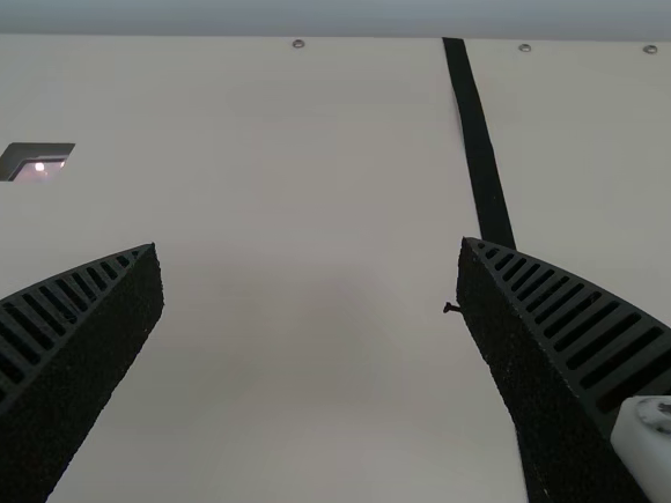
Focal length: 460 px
Prompt: Would the black strip at (481, 155) be more than 20 centimetres from the camera in this shot?
Options: No | Yes
Response: Yes

Prompt: From the camera, how far is the spot at (236, 28)?
Options: 57.1 centimetres | 227.4 centimetres | 114.0 centimetres
Response: 57.1 centimetres

Prompt: distance camera the spot at (124, 326)
Options: 4.5 centimetres | 6.7 centimetres | 10.2 centimetres
Response: 10.2 centimetres

Prompt: So which is further, the spot at (140, 407) or the spot at (618, 174)?
Options: the spot at (618, 174) | the spot at (140, 407)
Response: the spot at (618, 174)

Prompt: Check whether the distance from the camera to the spot at (182, 119) is below 20 centimetres.
Options: Yes | No
Response: No

Prompt: distance camera the spot at (429, 231)
Options: 24.2 centimetres | 16.7 centimetres | 35.2 centimetres | 11.5 centimetres
Response: 35.2 centimetres

Prompt: What's the camera's distance to the spot at (587, 124)?
Options: 94.9 centimetres | 63.9 centimetres | 43.1 centimetres
Response: 43.1 centimetres

